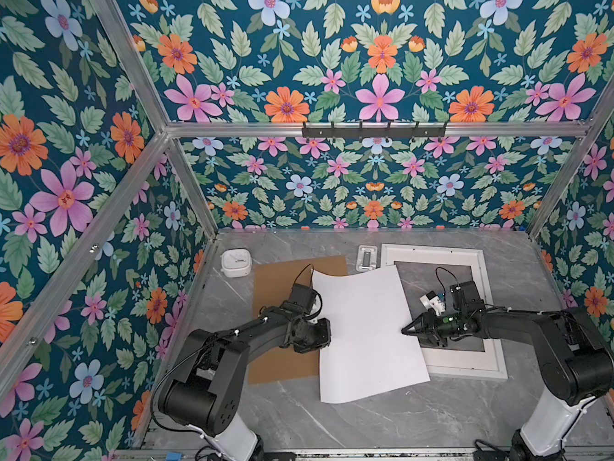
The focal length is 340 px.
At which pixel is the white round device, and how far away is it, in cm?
(234, 262), 109.4 cm
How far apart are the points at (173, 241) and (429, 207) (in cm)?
84.0
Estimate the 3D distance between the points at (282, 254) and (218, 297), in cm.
24.6
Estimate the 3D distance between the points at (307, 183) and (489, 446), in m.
0.892
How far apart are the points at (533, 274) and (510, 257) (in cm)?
9.0
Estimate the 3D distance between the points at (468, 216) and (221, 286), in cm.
88.7
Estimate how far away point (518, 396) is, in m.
0.859
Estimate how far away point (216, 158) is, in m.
1.032
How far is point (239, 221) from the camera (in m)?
1.235
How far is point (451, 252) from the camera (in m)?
1.132
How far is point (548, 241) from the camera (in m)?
1.181
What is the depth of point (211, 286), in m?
1.083
